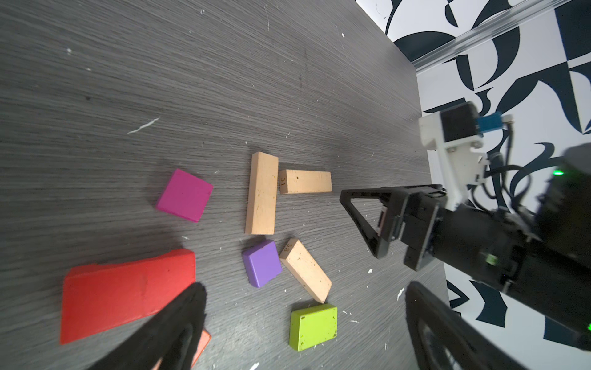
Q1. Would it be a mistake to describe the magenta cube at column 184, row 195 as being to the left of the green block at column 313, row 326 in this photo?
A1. no

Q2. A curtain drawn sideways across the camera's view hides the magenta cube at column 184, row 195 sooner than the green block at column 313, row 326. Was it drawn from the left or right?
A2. left

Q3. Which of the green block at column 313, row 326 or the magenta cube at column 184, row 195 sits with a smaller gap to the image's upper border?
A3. the magenta cube

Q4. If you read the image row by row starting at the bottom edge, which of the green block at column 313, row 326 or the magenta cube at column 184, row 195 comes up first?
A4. the green block

